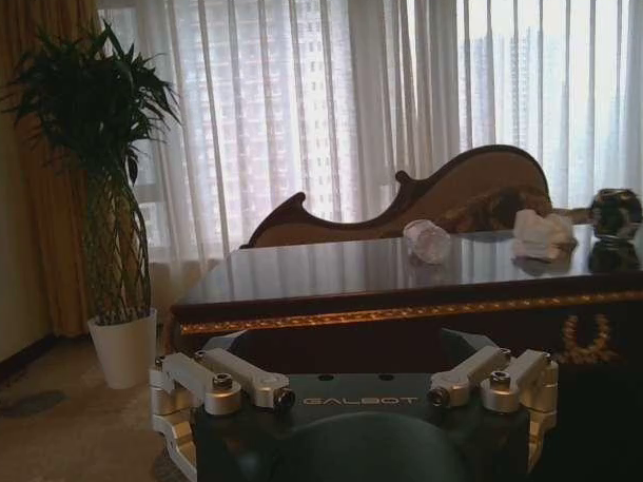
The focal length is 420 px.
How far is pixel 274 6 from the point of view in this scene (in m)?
2.60

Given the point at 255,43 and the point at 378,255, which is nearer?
the point at 378,255

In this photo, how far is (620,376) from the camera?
603 millimetres

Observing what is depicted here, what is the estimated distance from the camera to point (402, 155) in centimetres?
278.3

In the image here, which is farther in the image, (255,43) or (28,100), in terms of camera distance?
(255,43)

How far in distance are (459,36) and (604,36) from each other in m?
0.98

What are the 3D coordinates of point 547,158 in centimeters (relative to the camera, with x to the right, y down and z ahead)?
(154.8, -56.4, 282.5)

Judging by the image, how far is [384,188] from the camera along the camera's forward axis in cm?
279.7

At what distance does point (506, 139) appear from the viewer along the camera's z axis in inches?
109.04

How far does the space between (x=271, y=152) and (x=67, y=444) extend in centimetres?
188.6

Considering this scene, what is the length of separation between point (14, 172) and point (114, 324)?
1.24 meters

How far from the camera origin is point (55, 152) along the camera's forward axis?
249.5 cm

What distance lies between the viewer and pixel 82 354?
2.53 metres

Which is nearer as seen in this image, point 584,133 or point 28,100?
point 28,100

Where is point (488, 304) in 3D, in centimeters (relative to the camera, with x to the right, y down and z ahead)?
(22.7, 8.6, 56.3)

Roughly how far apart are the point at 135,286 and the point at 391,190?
165.7cm

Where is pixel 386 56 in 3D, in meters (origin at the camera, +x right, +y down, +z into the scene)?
(0.419, -1.195, 2.686)

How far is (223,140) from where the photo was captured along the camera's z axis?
2.70 m

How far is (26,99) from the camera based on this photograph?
1.82 metres

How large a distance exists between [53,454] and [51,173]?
1.65 metres

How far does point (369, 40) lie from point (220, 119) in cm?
108.1

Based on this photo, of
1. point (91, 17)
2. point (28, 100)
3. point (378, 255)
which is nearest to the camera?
point (378, 255)

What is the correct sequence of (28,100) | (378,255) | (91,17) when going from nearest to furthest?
(378,255) → (28,100) → (91,17)
